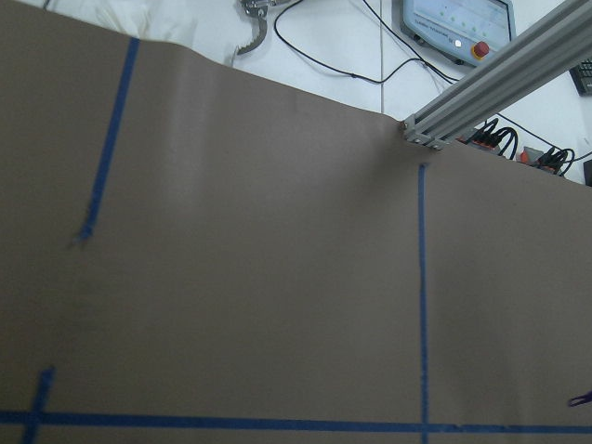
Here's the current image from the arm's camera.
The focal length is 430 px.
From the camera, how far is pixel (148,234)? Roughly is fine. about 43 centimeters
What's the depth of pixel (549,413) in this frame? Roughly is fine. about 59 centimeters
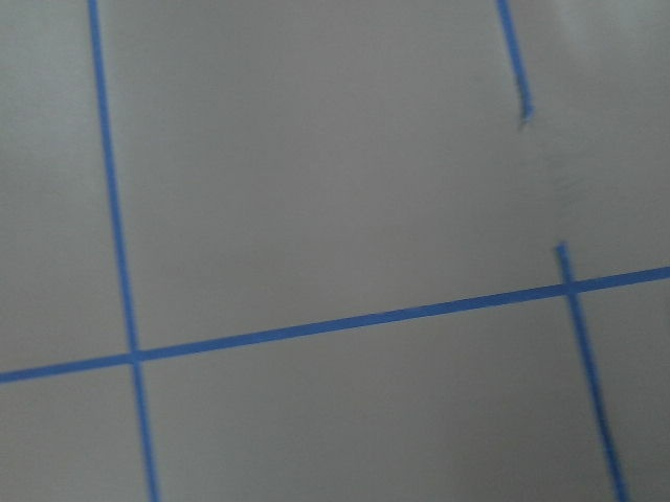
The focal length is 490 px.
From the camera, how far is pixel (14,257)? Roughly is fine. about 49 centimeters
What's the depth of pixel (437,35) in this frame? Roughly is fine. about 46 centimeters
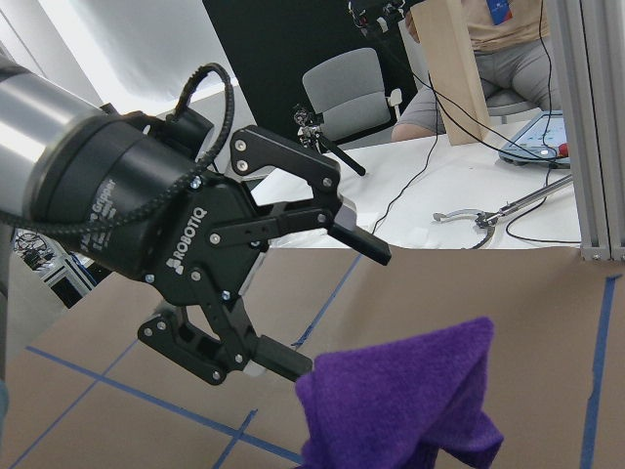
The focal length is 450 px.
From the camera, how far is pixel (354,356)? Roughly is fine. about 15 centimeters
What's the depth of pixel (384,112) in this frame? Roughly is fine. about 250 centimeters
